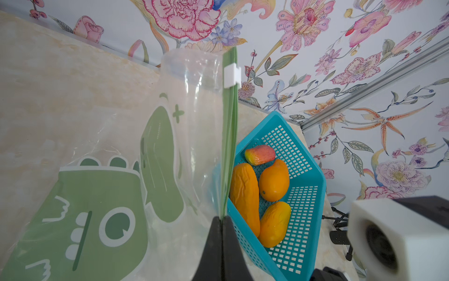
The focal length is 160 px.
the mango at [261, 154] grip opening:
2.0 inches
distant one of the basket at [287, 260], the mango at [261, 154]:
the mango
straight-line distance the basket at [287, 260] to the mango at [261, 154]:
9.2 inches
